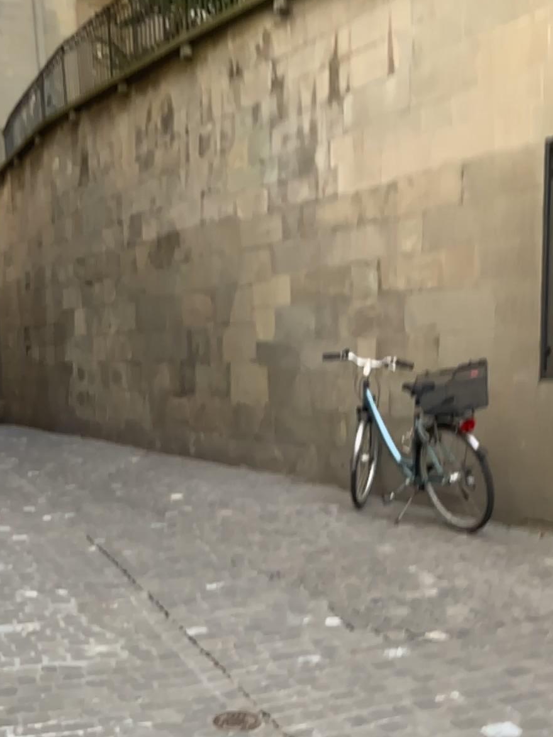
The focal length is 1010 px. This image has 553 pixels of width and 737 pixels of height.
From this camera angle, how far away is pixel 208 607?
4871mm

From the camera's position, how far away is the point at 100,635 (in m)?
4.50

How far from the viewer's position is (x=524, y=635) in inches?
164

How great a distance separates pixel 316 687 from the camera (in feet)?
12.7

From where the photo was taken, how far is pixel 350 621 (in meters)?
4.53

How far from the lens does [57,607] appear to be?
484 centimetres

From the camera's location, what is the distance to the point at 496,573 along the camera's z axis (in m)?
4.97

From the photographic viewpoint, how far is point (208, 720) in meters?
3.54

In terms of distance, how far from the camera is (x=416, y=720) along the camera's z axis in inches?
137
